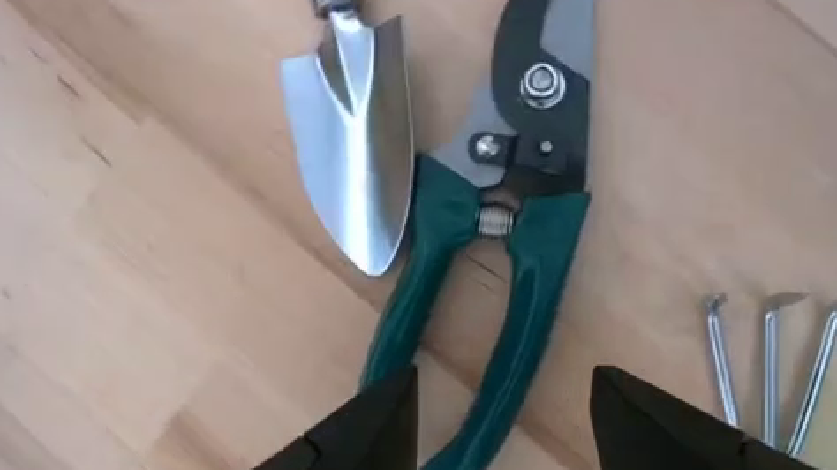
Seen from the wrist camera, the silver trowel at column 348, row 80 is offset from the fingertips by 4 centimetres to the left.
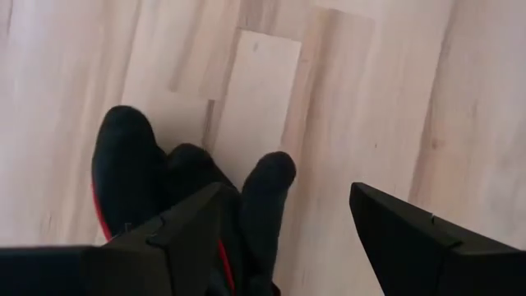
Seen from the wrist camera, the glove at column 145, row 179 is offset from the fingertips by 7 centimetres to the left.
